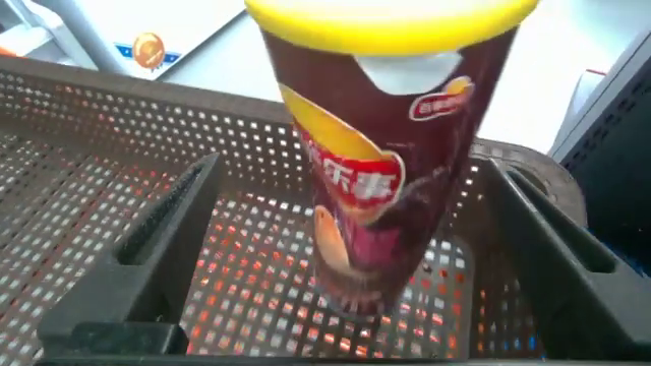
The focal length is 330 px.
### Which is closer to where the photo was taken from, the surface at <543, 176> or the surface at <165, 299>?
The surface at <165, 299>

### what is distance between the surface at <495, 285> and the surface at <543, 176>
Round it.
7 cm

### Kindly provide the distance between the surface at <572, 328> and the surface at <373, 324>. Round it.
16 cm

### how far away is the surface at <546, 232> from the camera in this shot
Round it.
9 cm

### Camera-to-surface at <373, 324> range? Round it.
23 cm

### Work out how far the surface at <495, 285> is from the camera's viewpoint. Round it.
21 cm

